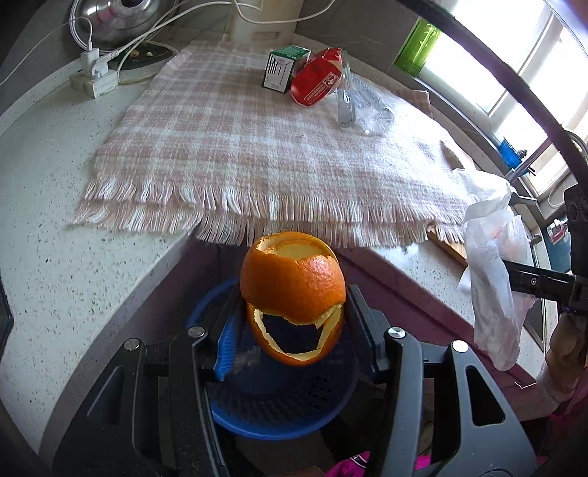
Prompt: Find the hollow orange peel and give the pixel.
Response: (292, 283)

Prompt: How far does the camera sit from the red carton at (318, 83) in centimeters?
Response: 27.3 centimeters

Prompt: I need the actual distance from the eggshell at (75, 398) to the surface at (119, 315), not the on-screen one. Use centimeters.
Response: I'd need a view that shows the eggshell, and this one doesn't.

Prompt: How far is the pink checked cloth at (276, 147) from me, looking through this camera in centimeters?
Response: 23.1 centimeters

